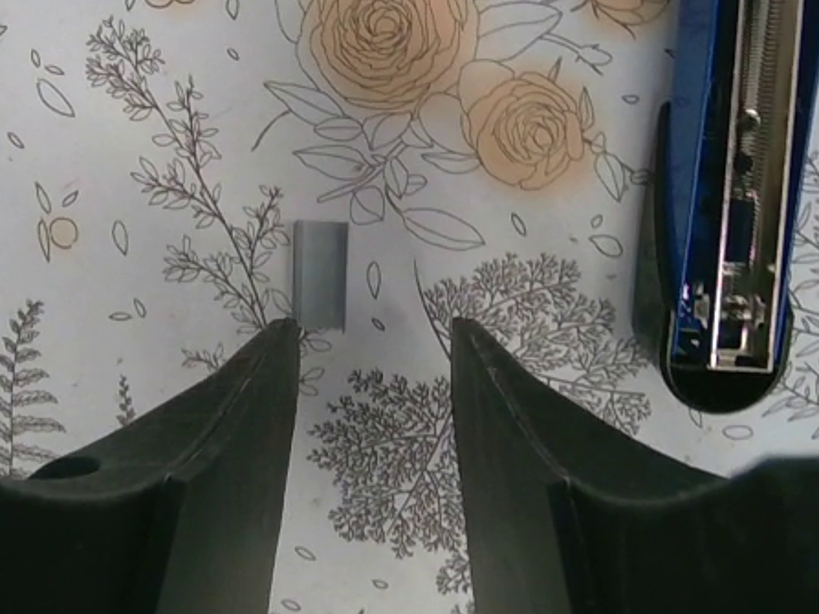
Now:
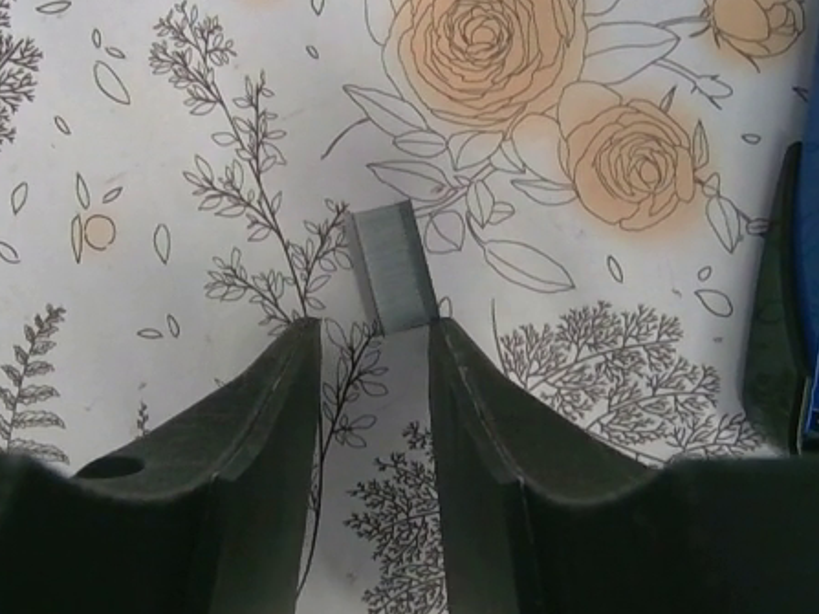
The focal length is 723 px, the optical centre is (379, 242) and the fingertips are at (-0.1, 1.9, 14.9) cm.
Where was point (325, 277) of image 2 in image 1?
[267, 254]
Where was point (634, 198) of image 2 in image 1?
[531, 161]
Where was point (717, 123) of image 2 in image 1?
[599, 88]
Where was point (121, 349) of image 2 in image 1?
[97, 331]
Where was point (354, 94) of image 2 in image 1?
[275, 89]
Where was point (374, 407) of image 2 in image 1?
[322, 361]
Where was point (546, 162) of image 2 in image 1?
[451, 135]
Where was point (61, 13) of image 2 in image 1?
out of view
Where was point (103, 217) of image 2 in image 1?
[65, 219]
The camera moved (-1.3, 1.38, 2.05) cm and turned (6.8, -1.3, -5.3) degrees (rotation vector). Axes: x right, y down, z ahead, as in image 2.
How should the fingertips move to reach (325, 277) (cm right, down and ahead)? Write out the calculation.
In image 1: (267, 254)
Lens distortion: small
Without the rotation = (267, 254) rotated by (-6.8, 1.3, 5.3) degrees = (278, 330)
Parallax in y = 330 - 277 = 53 px
Pixels from centre = 330 - 242 = 88 px
Depth = (focal length · move down - pixels from centre · move ahead) / parallax = (723 · 1.38 - 88 · 2.05) / 53 = (997.74 - 180.4) / 53 = 817.34 / 53 = 15.4 cm
Right of the camera = (x - centre x) · depth / focal length = (325 - 379) · 15.4 / 723 = -1.2 cm
Down from the camera = (y - centre y) · depth / focal length = (277 - 242) · 15.4 / 723 = 0.7 cm
From the fingertips = (right, down, depth) - fingertips = (-1.2, 0.7, 15.4) - (-0.1, 1.9, 14.9) = (-1.1, -1.2, 0.5) cm
Is that point where the fingertips would close? maybe
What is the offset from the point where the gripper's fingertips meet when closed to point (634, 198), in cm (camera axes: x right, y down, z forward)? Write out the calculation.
In image 1: (531, 161)
Lens distortion: small
Without the rotation = (531, 161) rotated by (-6.8, 1.3, 5.3) degrees = (550, 262)
Parallax in x = 550 - 634 = -84 px
Pixels from centre = 550 - 379 = 171 px
Depth = (focal length · move right - pixels from centre · move ahead) / parallax = (723 · (-1.3) - 171 · 2.05) / (-84) = (-939.9 - 350.55) / (-84) = -1290.45 / (-84) = 15.4 cm
Right of the camera = (x - centre x) · depth / focal length = (634 - 379) · 15.4 / 723 = 5.4 cm
Down from the camera = (y - centre y) · depth / focal length = (198 - 242) · 15.4 / 723 = -0.9 cm
From the fingertips = (right, down, depth) - fingertips = (5.4, -0.9, 15.4) - (-0.1, 1.9, 14.9) = (5.5, -2.8, 0.5) cm
Is that point where the fingertips would close? no
